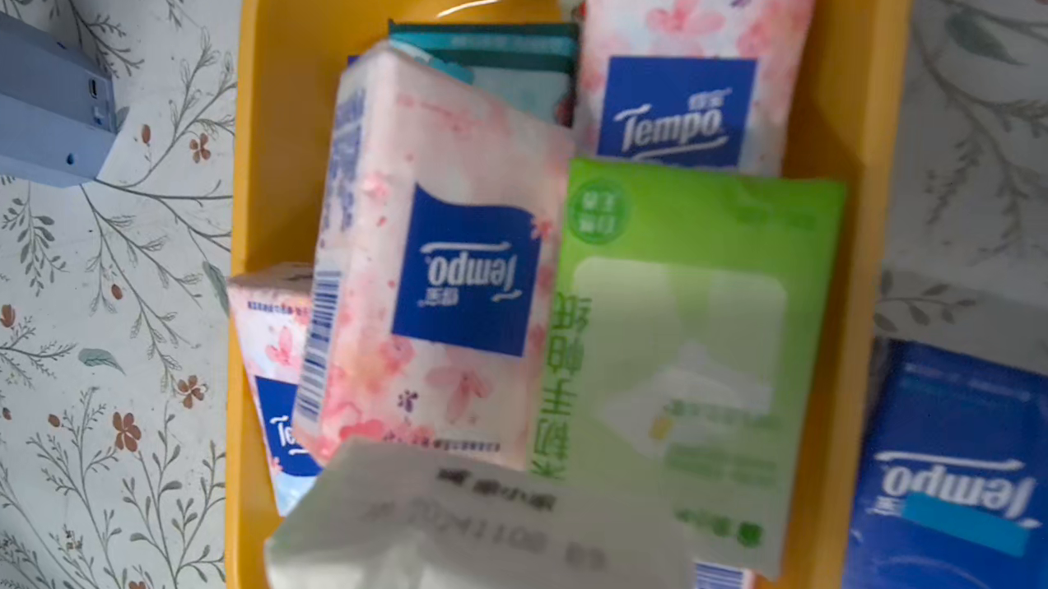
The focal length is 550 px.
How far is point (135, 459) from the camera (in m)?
0.270
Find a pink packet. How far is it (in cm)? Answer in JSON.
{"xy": [700, 5], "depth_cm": 12.6}
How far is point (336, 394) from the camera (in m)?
0.109
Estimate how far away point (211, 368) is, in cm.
25.1
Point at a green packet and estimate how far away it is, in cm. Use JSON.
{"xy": [694, 255], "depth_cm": 10.7}
